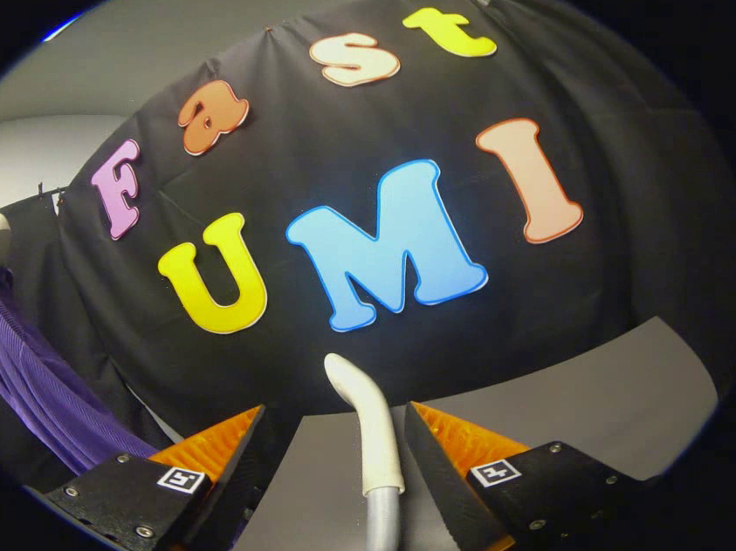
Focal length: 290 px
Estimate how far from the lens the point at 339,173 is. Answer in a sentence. The point at 339,173 appears at a camera distance of 21.2 in.
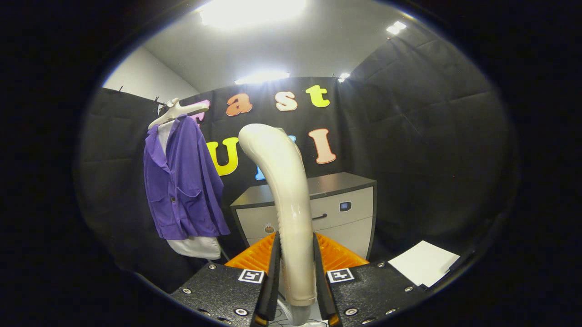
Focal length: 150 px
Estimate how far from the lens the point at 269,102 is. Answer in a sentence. The point at 269,102 appears at a camera distance of 42.3 in.
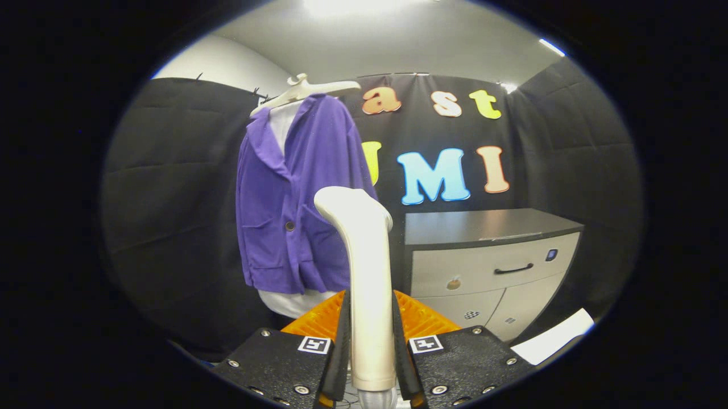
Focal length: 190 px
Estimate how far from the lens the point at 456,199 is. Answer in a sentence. The point at 456,199 appears at a camera distance of 33.9 in.
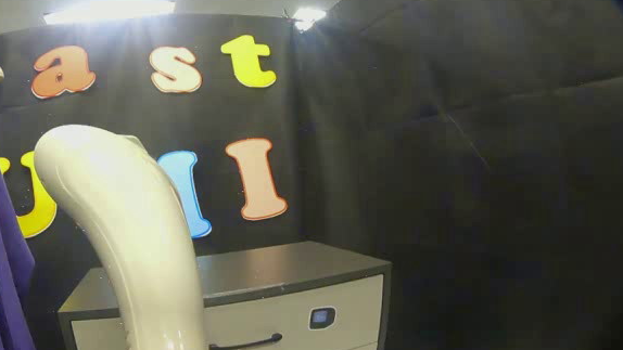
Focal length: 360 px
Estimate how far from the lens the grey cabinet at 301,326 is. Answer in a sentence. The grey cabinet at 301,326 appears at a camera distance of 19.6 in.
